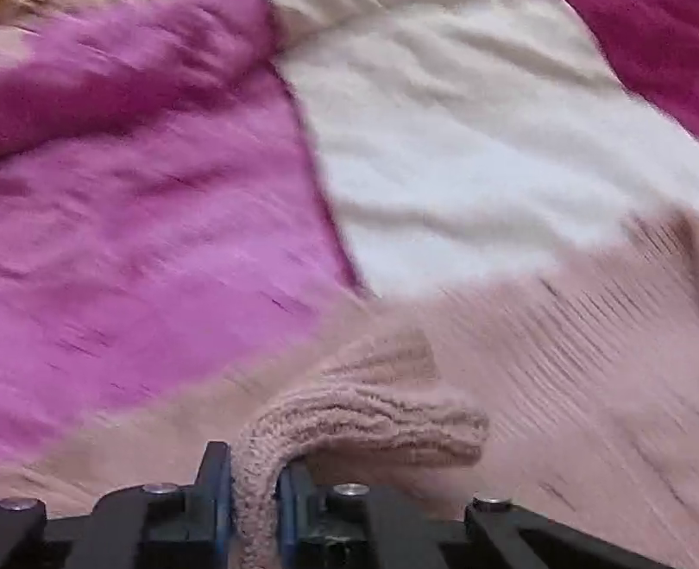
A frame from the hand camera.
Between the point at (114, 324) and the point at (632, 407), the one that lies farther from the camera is the point at (114, 324).
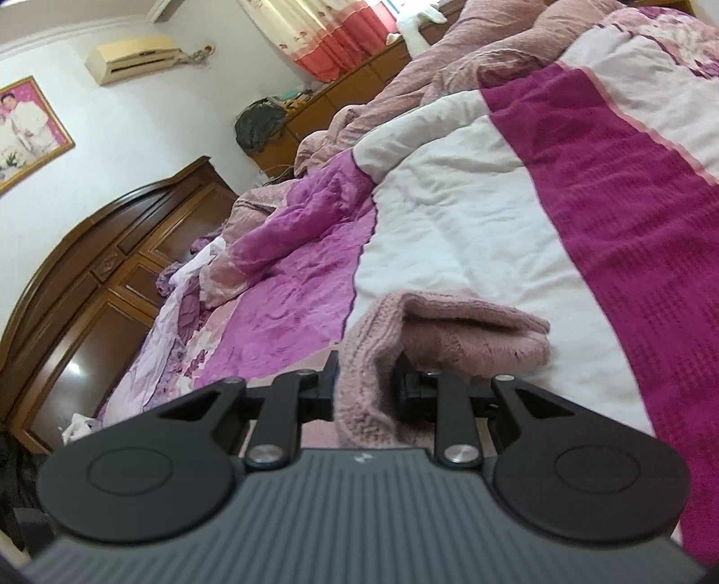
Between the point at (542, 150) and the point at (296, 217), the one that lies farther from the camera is the point at (296, 217).
